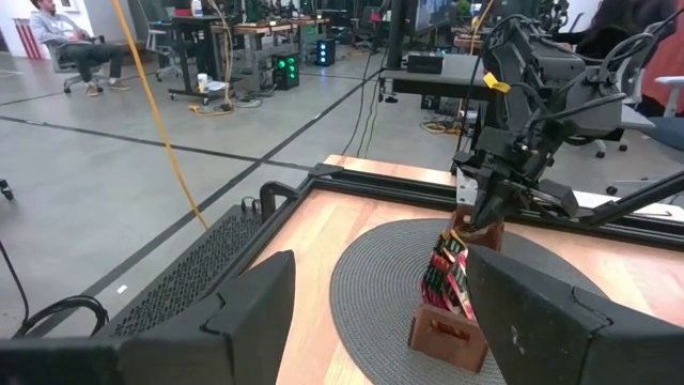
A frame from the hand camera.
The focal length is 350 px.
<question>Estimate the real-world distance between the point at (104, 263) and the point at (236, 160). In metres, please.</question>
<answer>Best guess: 1.31 meters.</answer>
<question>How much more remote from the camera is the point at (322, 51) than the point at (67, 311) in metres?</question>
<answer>The point at (322, 51) is farther by 4.25 meters.</answer>
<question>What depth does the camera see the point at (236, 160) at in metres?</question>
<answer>It's 2.82 meters away.</answer>
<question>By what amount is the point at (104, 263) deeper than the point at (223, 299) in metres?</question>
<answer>I'd say 1.63 meters.</answer>
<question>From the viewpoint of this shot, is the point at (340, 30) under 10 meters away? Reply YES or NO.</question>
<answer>YES</answer>
